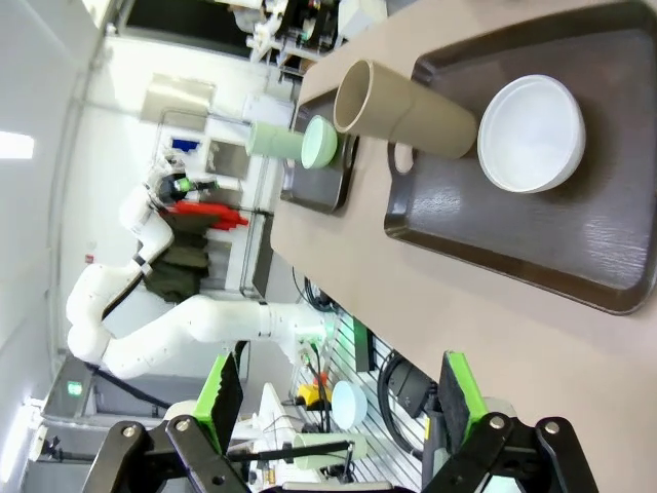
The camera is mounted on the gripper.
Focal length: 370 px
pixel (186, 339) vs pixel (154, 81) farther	Pixel (154, 81).
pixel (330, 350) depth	1.02 meters.
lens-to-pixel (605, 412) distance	0.24 meters.
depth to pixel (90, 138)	3.49 meters.
